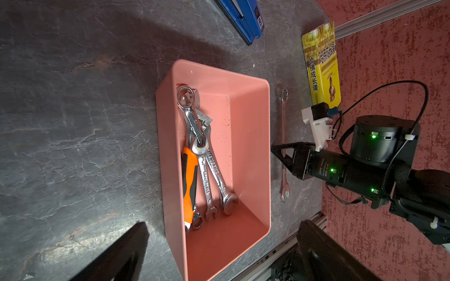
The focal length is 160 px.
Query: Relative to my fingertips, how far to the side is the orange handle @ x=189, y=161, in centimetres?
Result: left 4.9 centimetres
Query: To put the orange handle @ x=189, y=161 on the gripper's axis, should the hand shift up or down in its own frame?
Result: down
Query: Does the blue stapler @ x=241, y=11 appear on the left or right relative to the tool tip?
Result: right
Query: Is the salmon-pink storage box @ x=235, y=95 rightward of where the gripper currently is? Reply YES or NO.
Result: YES
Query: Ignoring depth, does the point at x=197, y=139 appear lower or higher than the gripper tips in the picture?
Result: higher
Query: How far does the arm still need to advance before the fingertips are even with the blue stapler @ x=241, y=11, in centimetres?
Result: 28.4 centimetres
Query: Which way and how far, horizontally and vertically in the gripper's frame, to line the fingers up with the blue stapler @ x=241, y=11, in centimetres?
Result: right 3.2 centimetres, up 15.2 centimetres
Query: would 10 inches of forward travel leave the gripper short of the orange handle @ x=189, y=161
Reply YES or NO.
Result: NO
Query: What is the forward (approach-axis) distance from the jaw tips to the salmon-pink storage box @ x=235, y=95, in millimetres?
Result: 232 millimetres
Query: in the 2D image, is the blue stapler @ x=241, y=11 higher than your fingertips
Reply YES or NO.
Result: YES
